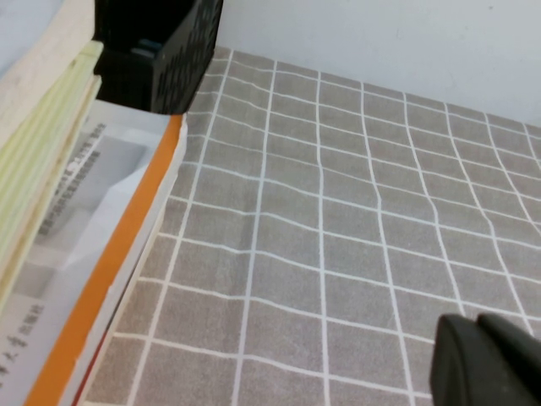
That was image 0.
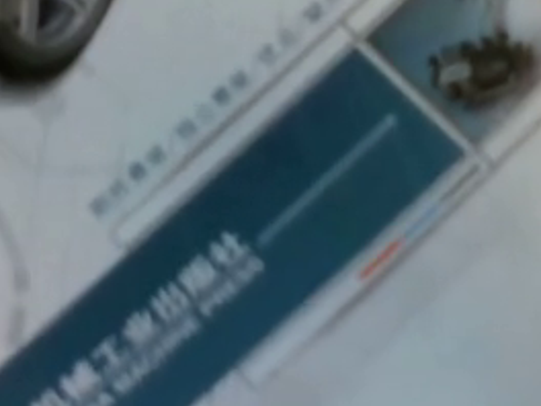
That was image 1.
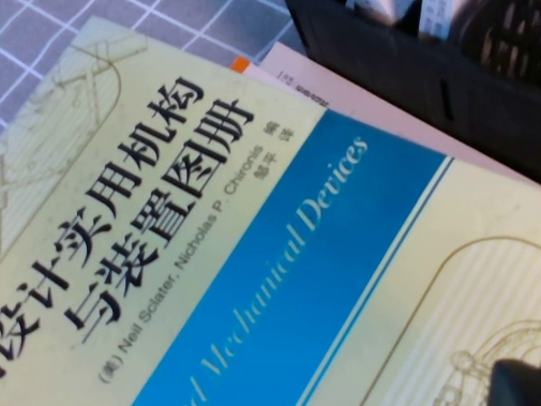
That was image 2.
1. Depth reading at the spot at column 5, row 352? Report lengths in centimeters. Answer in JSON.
{"value_cm": 21}
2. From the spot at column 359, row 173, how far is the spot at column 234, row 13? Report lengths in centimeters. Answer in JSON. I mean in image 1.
{"value_cm": 3}
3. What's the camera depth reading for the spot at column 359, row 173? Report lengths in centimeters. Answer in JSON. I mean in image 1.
{"value_cm": 17}
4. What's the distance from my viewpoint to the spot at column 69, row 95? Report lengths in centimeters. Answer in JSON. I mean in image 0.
{"value_cm": 21}
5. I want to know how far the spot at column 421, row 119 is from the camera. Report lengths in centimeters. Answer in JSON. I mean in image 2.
{"value_cm": 29}
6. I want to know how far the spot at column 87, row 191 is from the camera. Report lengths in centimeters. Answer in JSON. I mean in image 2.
{"value_cm": 23}
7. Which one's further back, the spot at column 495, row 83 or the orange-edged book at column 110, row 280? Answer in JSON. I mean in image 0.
{"value": "spot at column 495, row 83"}
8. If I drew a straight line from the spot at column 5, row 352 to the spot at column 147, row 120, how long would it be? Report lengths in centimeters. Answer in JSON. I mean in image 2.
{"value_cm": 9}
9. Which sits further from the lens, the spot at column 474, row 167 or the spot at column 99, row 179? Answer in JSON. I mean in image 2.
{"value": "spot at column 99, row 179"}
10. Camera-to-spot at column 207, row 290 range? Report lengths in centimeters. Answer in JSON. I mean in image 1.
{"value_cm": 17}
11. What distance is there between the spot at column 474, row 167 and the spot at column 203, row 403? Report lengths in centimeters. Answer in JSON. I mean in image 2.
{"value_cm": 10}
